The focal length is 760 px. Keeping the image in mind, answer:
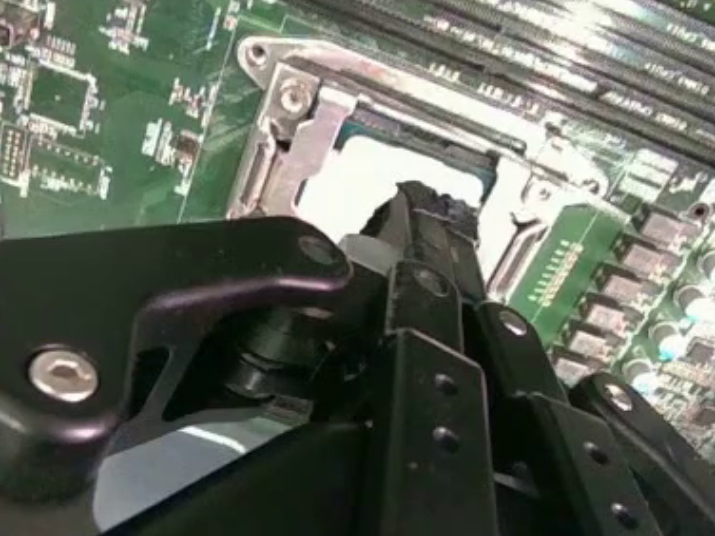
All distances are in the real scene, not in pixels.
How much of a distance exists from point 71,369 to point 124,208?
150 millimetres

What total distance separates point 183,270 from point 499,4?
12.0 centimetres

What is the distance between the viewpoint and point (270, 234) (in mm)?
108

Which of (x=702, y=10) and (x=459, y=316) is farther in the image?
(x=702, y=10)

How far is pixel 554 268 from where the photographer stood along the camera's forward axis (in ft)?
0.706

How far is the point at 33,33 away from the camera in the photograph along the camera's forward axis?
19.0 cm

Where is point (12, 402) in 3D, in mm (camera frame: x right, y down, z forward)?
(-30, 11, 65)

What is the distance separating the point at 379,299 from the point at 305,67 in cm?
9.0

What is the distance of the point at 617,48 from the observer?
182 mm

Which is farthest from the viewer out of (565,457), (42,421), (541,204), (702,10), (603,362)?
(603,362)

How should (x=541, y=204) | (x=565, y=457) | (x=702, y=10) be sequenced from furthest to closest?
(x=541, y=204) > (x=702, y=10) > (x=565, y=457)

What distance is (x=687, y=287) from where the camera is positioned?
0.215 m

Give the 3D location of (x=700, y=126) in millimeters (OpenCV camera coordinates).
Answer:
(87, -36, 190)

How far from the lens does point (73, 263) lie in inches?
3.30

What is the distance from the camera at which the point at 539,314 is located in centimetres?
22.3

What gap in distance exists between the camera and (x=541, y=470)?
0.092 meters

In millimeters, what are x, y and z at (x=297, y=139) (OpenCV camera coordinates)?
(-15, -33, 193)

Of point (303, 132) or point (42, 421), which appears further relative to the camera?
point (303, 132)

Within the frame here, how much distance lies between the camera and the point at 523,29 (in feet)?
0.595

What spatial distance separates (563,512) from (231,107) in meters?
0.144

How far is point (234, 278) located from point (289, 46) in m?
0.107

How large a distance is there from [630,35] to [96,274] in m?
0.147

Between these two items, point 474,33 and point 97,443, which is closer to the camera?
point 97,443
